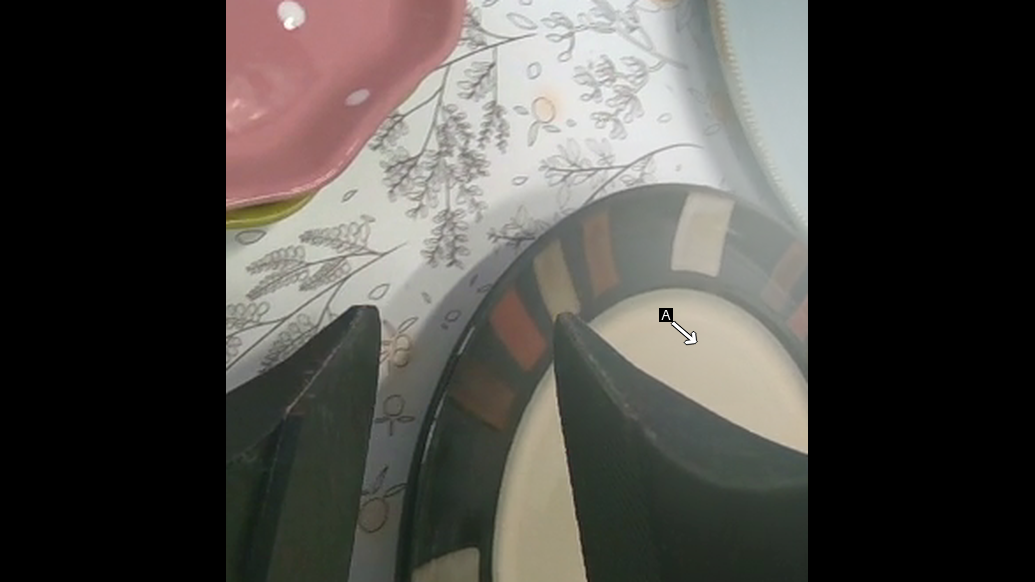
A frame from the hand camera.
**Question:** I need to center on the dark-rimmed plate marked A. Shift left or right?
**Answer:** Right!

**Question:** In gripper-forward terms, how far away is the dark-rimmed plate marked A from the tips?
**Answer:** 4.2 centimetres from the fingertips.

